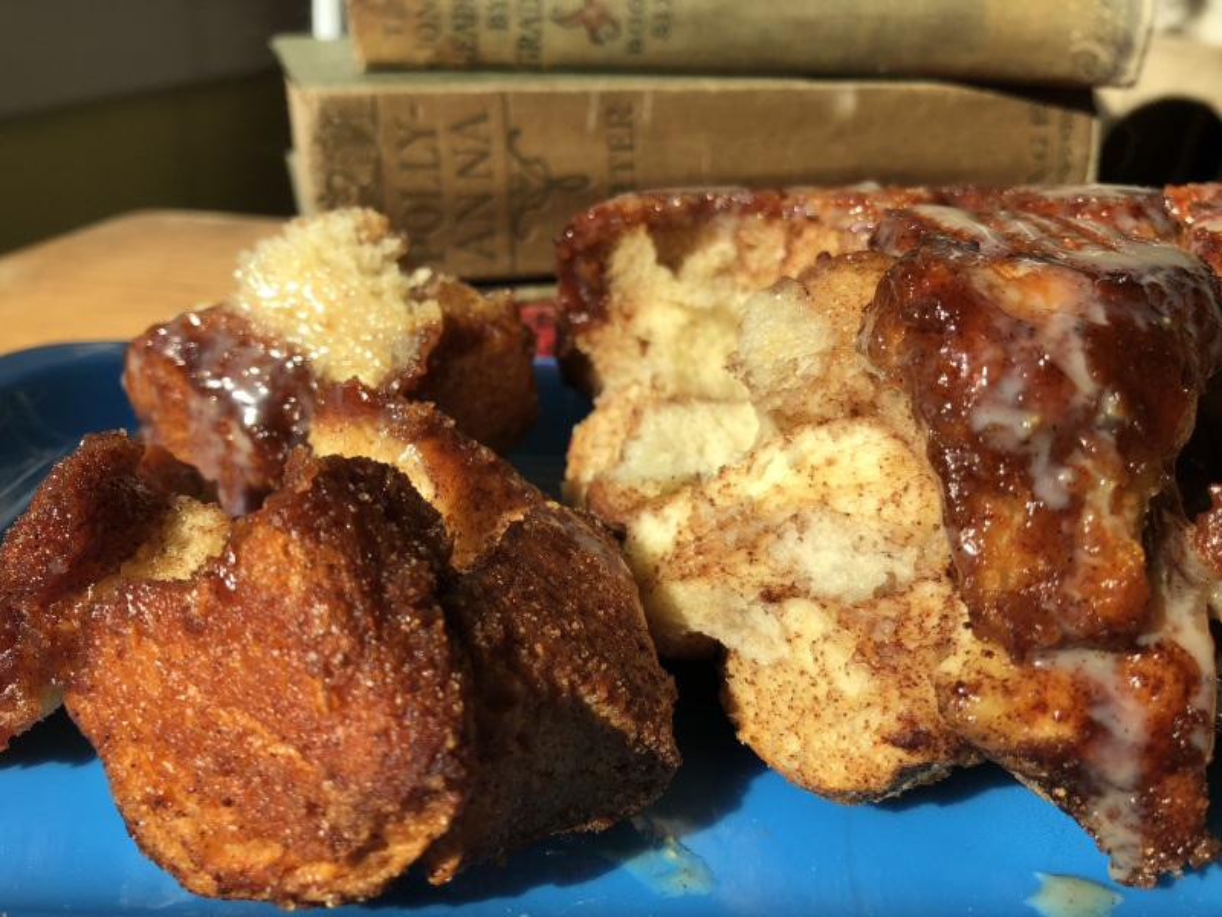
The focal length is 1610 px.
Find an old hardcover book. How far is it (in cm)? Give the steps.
Pixel: (634, 139)
Opposite edges: (298, 152), (1092, 133)
Apparent size = sqrt((1092 - 298)^2 + (152 - 133)^2) = 794 px
Real size: about 19.0 cm
Distance from the camera = focal length * real size / apparent size = 1610 * 19.0 / 794 = 38.5 cm
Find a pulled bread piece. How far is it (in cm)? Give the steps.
Pixel: (817, 555)
Opposite edges: (790, 280), (840, 798)
Apparent size = sqrt((840 - 790)^2 + (798 - 280)^2) = 520 px
Real size: about 7.3 cm
Distance from the camera = focal length * real size / apparent size = 1610 * 7.3 / 520 = 22.6 cm
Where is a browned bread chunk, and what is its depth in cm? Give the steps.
Pixel: (526, 639)
Opposite edges: (425, 405), (608, 823)
Apparent size = sqrt((608 - 425)^2 + (823 - 405)^2) = 456 px
Real size: about 6.1 cm
Distance from the camera = focal length * real size / apparent size = 1610 * 6.1 / 456 = 21.5 cm
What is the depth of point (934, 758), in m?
0.218
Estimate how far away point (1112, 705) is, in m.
0.208
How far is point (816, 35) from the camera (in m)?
0.376
